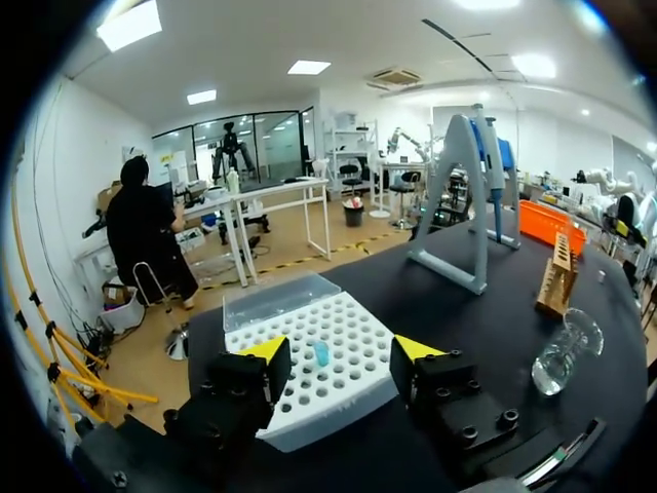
distance from camera to the tip box @ (x=345, y=381)? I need it in cm.
Answer: 13.1 centimeters
in the picture how much farther away the spot at pixel (x=384, y=123) is than the spot at pixel (x=362, y=383)
I need it in cm.
Answer: 462.8 centimeters
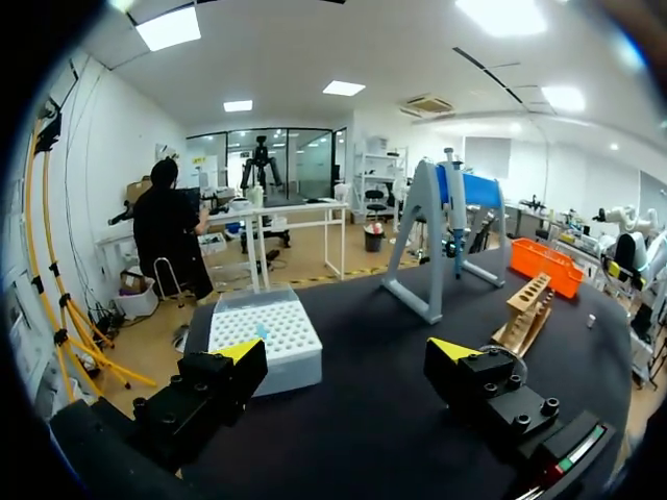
distance from camera to the tip box @ (x=263, y=332)? I need it in cm.
Answer: 23.0 centimeters
in the picture how much farther away the spot at pixel (x=182, y=151) is than the spot at pixel (x=216, y=104)
I need it in cm.
Answer: 80.0 centimeters
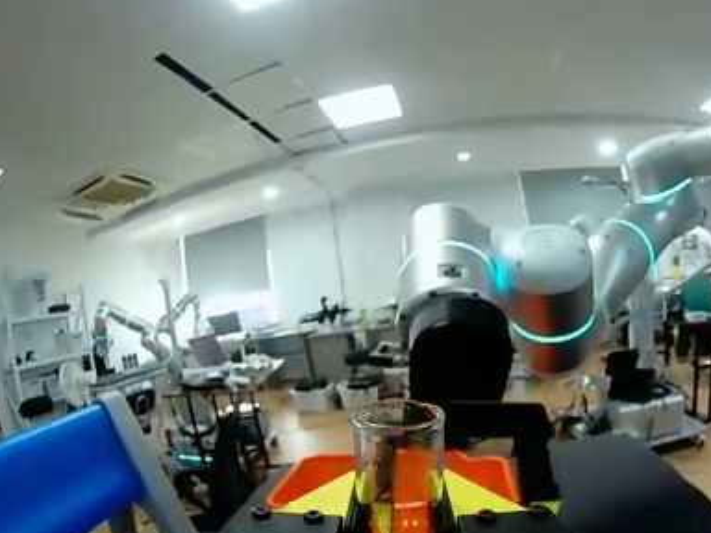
distance from camera to the spot at pixel (x=643, y=356)? I need it in cm.
Answer: 189.5 centimeters
in the picture how much farther away the spot at pixel (x=289, y=361) is than the spot at pixel (x=260, y=163)
I need it in cm.
Answer: 137.6 centimeters
